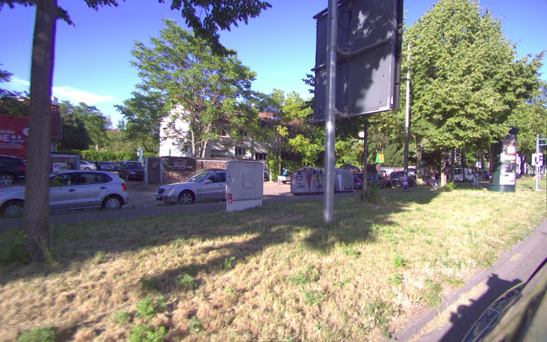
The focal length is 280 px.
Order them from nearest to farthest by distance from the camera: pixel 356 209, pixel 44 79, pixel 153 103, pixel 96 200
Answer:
pixel 44 79 < pixel 356 209 < pixel 96 200 < pixel 153 103

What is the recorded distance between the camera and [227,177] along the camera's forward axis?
8.23m

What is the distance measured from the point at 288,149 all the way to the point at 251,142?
22.3 feet

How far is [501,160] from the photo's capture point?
65.2 feet

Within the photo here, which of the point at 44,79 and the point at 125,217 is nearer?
the point at 44,79

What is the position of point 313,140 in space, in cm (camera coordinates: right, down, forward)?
(560, -337, 3616)

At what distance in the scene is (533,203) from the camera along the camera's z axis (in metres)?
11.5

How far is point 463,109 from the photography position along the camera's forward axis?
14142mm

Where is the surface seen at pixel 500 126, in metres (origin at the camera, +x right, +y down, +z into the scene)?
(13.10, -2.25, 16.06)

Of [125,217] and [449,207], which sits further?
[449,207]

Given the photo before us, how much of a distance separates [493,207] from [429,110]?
881 cm

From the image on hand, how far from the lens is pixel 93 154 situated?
185ft

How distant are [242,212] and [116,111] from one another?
70.9ft

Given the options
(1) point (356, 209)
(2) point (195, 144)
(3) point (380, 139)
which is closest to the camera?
(1) point (356, 209)

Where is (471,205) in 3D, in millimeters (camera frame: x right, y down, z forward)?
(7119, 1291, 9991)

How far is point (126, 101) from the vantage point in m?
23.2

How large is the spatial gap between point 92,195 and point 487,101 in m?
17.2

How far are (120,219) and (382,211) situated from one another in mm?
6777

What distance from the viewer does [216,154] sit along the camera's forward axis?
1295 inches

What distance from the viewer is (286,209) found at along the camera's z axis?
8.21m

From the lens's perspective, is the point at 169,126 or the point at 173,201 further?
the point at 169,126

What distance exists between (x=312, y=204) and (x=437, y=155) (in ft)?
214

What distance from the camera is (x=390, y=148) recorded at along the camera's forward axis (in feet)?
194
